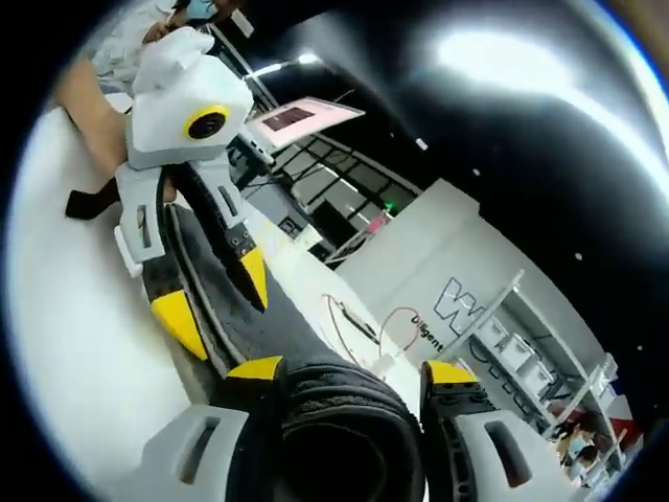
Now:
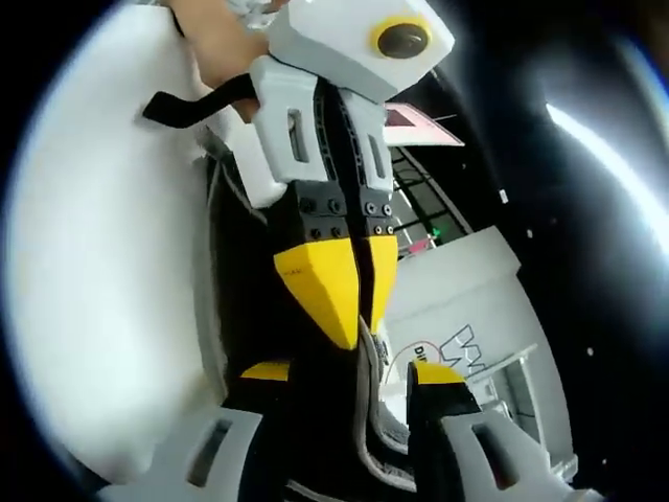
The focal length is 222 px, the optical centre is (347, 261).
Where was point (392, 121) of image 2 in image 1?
[294, 118]
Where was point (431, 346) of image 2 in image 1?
[425, 311]
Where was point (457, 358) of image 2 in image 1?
[455, 311]
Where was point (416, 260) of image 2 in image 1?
[379, 238]
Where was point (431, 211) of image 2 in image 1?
[377, 187]
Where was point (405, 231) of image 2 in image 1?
[360, 215]
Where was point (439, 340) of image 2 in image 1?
[431, 302]
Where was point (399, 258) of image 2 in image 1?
[362, 242]
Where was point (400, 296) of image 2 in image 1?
[377, 277]
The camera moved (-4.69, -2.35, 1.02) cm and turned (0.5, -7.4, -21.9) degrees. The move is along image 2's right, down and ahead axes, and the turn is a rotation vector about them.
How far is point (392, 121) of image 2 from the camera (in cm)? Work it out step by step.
Same point in image 1: (294, 118)
Lens distortion: too large to triangulate
Estimated depth ≈ 48.3 cm
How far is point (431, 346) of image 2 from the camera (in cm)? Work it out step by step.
Same point in image 1: (425, 311)
Lens distortion: too large to triangulate
Estimated depth ≈ 233.1 cm
